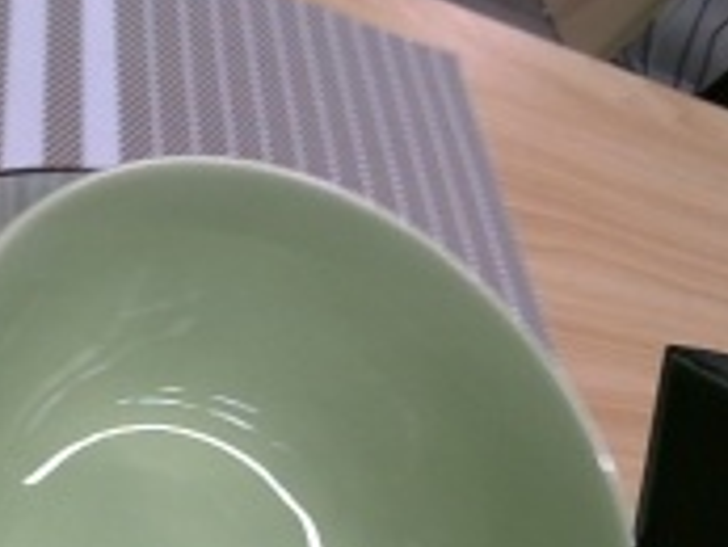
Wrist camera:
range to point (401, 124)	34.5cm
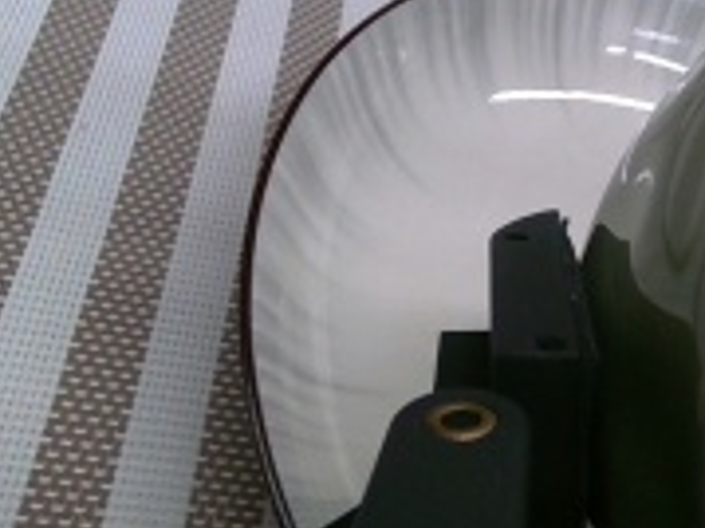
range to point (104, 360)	14.9cm
